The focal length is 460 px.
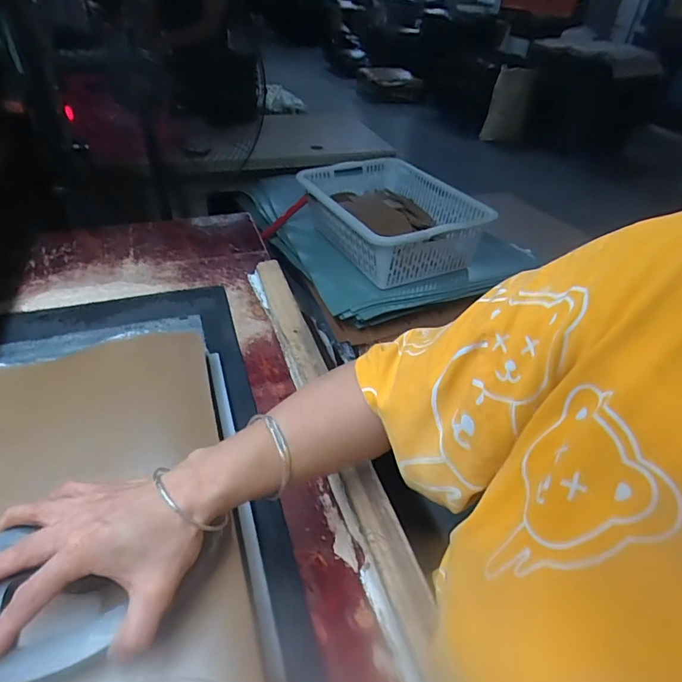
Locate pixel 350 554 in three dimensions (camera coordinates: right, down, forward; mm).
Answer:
(8, 185, 400)

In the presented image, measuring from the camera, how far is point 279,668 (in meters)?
0.31

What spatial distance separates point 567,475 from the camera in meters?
0.20

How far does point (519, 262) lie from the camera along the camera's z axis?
135.3 centimetres

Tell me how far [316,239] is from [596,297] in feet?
3.90

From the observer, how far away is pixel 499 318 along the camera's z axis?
26.4cm

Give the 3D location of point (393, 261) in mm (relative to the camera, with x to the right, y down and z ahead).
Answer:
(123, -187, 1090)

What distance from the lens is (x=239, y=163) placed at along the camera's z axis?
179.9 cm

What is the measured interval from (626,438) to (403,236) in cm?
88.3

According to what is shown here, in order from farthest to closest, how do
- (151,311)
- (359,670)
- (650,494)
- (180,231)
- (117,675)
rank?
(180,231)
(151,311)
(359,670)
(117,675)
(650,494)

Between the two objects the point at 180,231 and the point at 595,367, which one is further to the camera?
the point at 180,231

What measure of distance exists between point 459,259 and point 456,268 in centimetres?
2.5

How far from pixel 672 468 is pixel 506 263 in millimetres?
1212

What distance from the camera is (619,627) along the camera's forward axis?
0.553 ft

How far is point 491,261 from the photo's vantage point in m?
1.28

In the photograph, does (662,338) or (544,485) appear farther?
(544,485)

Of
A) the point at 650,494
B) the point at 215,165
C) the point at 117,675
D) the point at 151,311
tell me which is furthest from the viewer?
the point at 215,165

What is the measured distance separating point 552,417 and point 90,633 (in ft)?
0.95

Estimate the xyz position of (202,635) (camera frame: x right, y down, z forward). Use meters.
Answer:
(-0.089, 0.189, 0.296)

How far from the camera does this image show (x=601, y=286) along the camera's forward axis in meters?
0.21

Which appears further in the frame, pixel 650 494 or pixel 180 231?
pixel 180 231

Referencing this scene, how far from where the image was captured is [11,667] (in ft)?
0.85

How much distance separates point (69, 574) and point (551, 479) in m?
0.27
